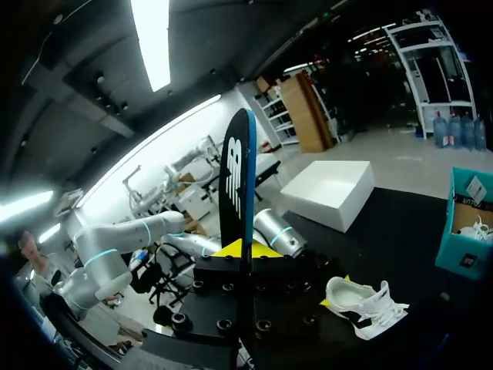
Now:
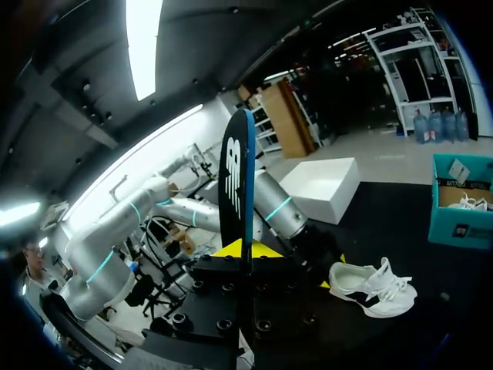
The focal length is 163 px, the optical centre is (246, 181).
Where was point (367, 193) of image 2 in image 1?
[379, 201]
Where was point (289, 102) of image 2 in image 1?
[308, 95]
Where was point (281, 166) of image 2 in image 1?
[298, 160]
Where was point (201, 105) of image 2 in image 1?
[219, 96]
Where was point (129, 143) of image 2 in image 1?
[145, 133]
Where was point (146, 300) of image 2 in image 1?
[153, 287]
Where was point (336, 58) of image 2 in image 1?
[356, 53]
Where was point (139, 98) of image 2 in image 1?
[154, 89]
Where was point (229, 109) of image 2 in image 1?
[247, 100]
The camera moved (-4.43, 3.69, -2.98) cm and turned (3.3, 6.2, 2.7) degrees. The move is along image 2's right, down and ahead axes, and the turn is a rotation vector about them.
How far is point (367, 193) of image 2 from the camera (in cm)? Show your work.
Match in image 1: (379, 201)
Lens distortion: too large to triangulate
Depth by eye ≈ 61.0 cm
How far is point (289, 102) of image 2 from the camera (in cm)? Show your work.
Match in image 1: (308, 95)
Lens distortion: too large to triangulate
Depth by eye ≈ 310.1 cm
